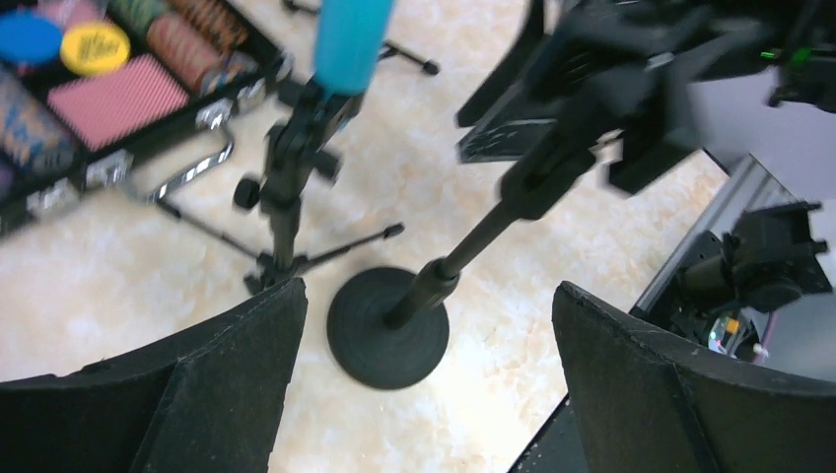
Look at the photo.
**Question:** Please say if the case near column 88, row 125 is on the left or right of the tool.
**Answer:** left

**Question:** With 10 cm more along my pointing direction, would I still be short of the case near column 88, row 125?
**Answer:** Yep.

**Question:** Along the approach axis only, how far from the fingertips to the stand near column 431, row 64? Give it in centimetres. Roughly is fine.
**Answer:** 42

